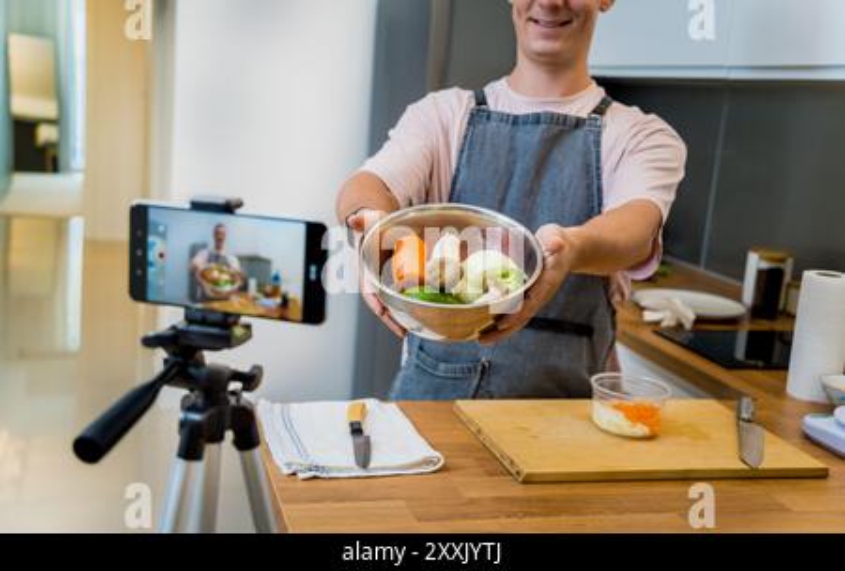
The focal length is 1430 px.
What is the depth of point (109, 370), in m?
1.617
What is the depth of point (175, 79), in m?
1.592
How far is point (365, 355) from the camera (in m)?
1.723
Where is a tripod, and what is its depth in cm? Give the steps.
Position in the image: (196, 421)
Edges: (186, 310), (205, 530)
Size in the image = √((205 - 186)² + (530 - 310)²) = 221 px
True size ≈ 23.5 cm
Depth = focal length · true size / size in the image = 1430 · 23.5 / 221 = 152.1 cm
